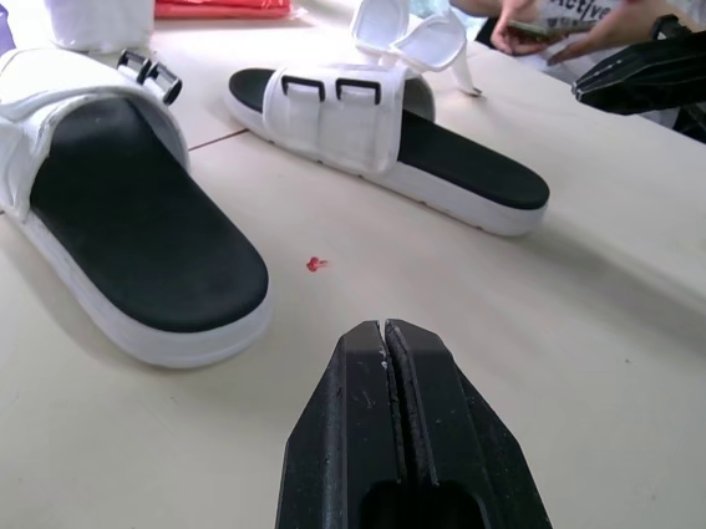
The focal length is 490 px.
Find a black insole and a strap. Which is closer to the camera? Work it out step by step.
Black insole: at (140, 227), depth ≈ 21.5 cm
Strap: at (335, 115), depth ≈ 30.1 cm
Compare the depths: 21.5 < 30.1
Answer: black insole
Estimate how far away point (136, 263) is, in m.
0.201
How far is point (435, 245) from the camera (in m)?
0.304
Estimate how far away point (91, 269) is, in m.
0.193
